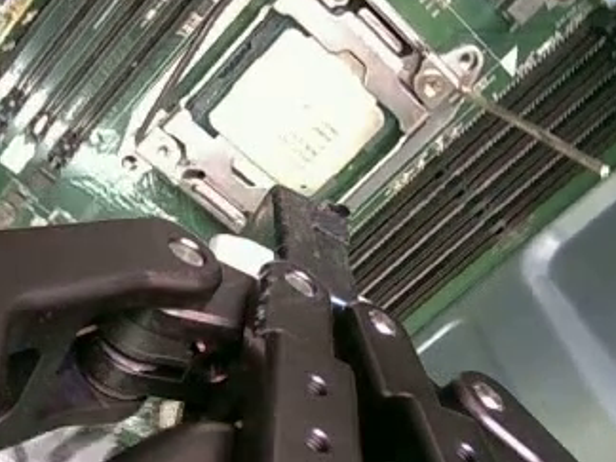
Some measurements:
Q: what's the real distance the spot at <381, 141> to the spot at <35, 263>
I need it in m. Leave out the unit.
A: 0.166
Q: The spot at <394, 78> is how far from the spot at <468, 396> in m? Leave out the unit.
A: 0.131
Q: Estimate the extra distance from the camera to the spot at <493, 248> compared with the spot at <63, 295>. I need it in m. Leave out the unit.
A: 0.176
